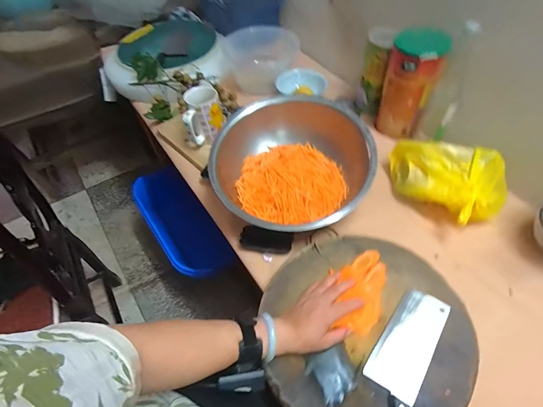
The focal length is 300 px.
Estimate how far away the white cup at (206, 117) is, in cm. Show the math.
Endpoints: (192, 87), (211, 143)
Physical span ≈ 15.0 cm
Span in the image = √((211 - 192)² + (143 - 87)²) = 59 px
Distance = focal length × physical span / span in the image = 300 × 15.0 / 59 = 76.3 cm
